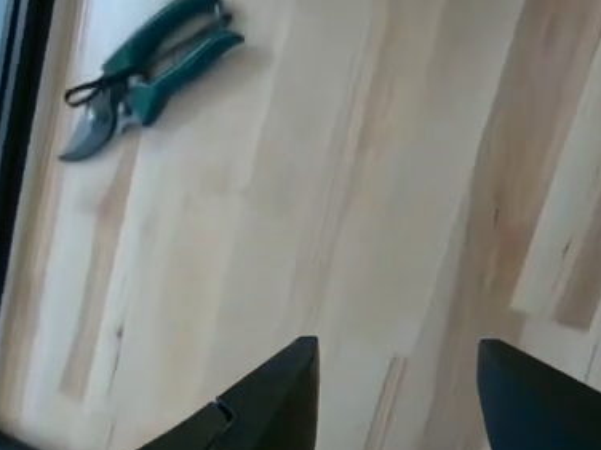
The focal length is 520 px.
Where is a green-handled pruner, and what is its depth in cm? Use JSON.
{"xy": [125, 98], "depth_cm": 35.2}
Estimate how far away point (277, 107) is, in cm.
33.2
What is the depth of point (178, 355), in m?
0.36
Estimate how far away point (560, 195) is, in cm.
28.7
